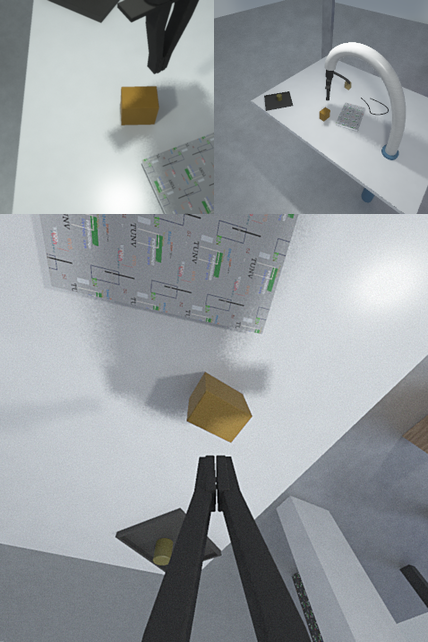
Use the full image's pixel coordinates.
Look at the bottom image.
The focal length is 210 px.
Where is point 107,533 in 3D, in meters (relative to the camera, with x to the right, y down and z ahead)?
(-0.226, 0.222, 0.436)

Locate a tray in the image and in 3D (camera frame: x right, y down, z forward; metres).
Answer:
(156, 530), at (-0.120, 0.217, 0.436)

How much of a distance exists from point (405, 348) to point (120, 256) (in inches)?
13.43

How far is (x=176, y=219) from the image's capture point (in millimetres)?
176

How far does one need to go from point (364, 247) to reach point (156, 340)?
233mm

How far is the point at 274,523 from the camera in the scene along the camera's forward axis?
1.590 meters

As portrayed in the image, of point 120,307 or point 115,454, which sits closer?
point 120,307

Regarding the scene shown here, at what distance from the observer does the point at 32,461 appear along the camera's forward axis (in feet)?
1.071

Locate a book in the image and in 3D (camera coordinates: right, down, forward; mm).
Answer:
(174, 261), at (-37, -154, 191)

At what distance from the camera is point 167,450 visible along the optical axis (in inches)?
12.93

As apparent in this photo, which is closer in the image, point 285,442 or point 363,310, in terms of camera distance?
point 363,310

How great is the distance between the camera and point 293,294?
22.4cm

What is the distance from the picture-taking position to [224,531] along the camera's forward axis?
456 millimetres

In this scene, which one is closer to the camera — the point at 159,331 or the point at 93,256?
the point at 93,256

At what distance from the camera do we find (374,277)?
0.722 feet

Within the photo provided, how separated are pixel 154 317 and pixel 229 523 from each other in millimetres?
224

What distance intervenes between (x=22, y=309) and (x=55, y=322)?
1.23 inches

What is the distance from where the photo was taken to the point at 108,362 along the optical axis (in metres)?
0.252

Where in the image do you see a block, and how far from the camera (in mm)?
(218, 408), 221 mm

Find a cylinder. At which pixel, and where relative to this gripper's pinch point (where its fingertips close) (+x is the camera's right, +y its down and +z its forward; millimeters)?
(163,551), offset (-106, 229, 282)

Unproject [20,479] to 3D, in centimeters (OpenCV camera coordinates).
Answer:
(-32.3, 8.6, 34.4)
